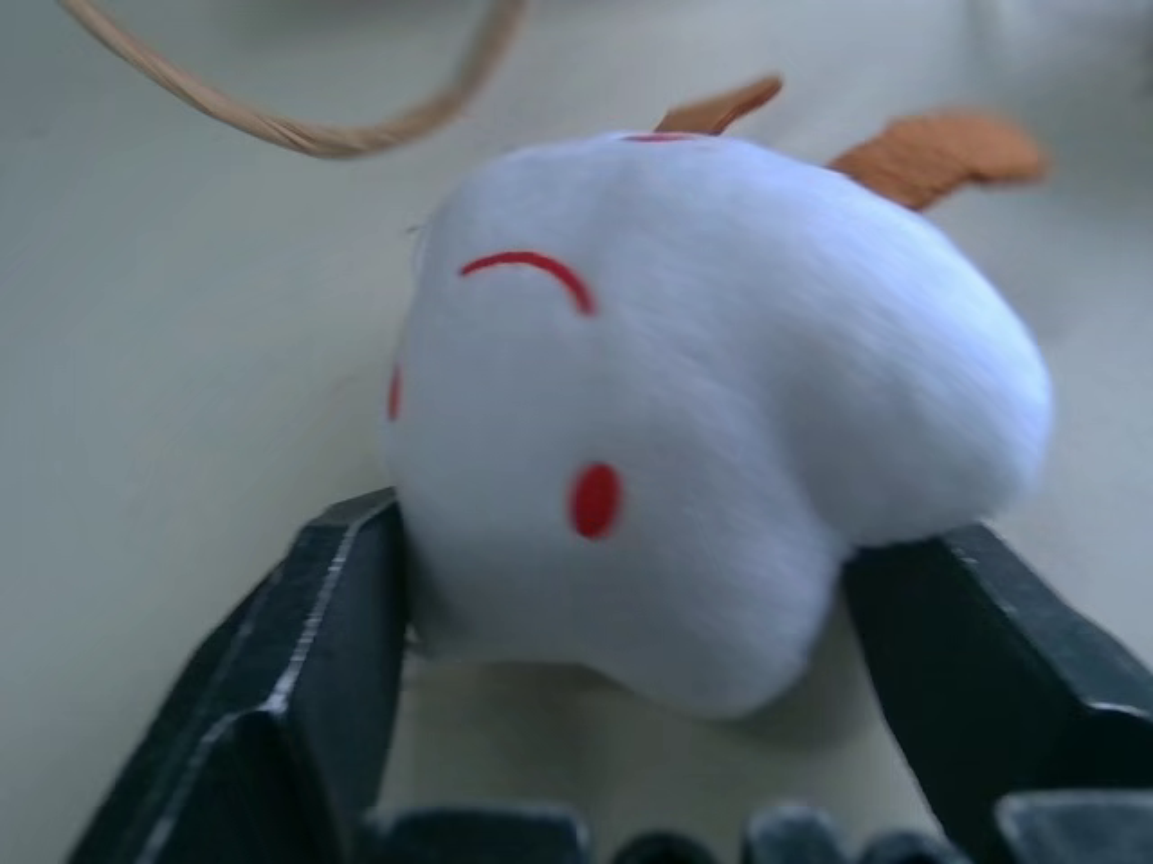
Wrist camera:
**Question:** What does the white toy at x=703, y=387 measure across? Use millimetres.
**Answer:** Approximately 71 mm

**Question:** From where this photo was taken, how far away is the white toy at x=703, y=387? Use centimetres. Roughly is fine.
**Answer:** Approximately 7 cm

